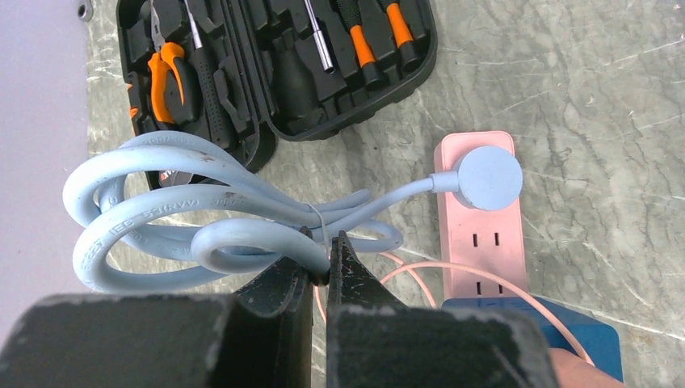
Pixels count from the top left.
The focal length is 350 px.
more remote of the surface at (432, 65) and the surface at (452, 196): The surface at (432, 65)
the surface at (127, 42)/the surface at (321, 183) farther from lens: The surface at (127, 42)
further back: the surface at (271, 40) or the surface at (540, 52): The surface at (271, 40)
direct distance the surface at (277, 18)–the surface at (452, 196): 0.214 metres
